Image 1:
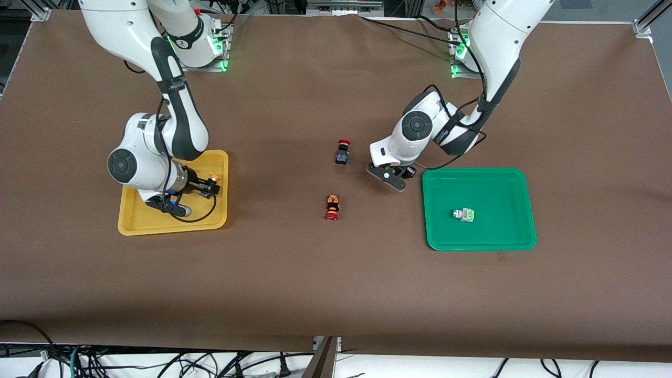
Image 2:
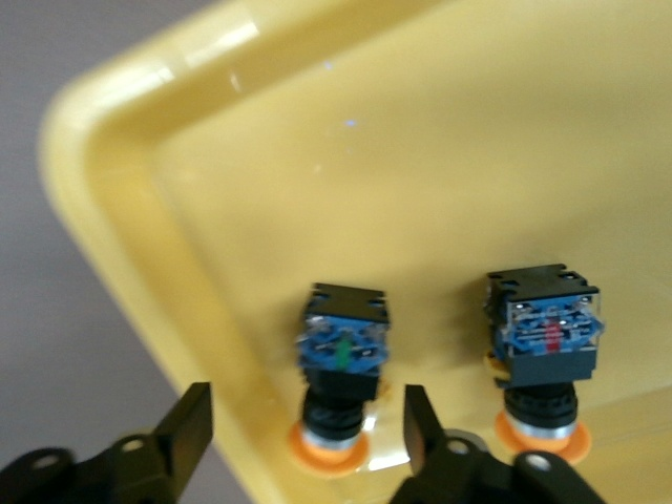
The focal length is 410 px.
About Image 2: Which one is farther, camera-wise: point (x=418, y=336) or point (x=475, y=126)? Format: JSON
{"value": "point (x=418, y=336)"}
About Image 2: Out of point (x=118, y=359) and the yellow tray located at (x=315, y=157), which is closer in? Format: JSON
{"value": "yellow tray located at (x=315, y=157)"}
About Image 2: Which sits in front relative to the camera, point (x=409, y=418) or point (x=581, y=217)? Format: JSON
{"value": "point (x=409, y=418)"}
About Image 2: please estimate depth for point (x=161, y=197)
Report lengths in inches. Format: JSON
{"value_in": 6.7}
